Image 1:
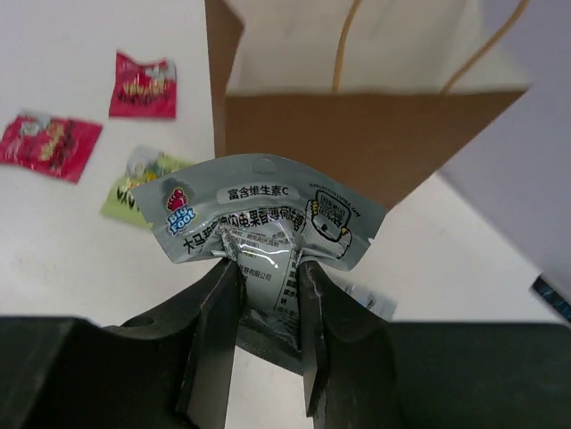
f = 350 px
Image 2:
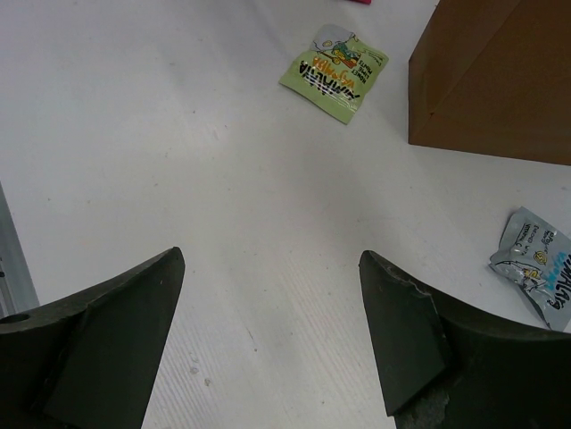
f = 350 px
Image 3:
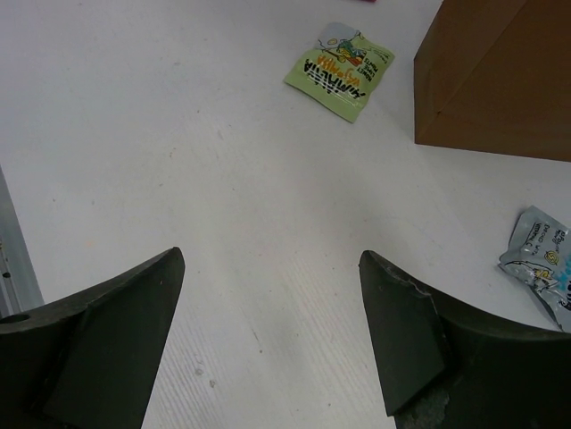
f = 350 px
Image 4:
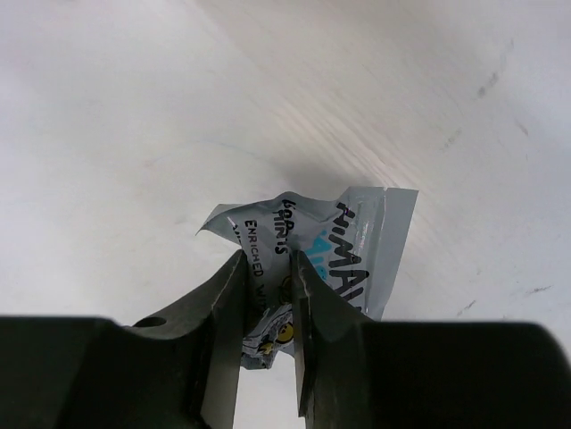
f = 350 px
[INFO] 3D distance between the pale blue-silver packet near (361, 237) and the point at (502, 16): 16.3 cm
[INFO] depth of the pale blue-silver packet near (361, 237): 14.7 cm
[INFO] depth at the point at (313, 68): 21.0 cm
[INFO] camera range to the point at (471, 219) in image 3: 34.8 cm
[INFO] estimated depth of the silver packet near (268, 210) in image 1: 13.5 cm
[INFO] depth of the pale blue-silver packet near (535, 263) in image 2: 32.9 cm
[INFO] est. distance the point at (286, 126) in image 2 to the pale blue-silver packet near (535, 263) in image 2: 28.0 cm
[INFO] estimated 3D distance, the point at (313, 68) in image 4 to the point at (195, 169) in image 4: 9.7 cm
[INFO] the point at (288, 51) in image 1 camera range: 25.5 cm
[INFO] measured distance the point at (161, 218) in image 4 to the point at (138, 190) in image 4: 2.4 cm
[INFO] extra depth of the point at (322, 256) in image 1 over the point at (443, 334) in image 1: 10.6 cm
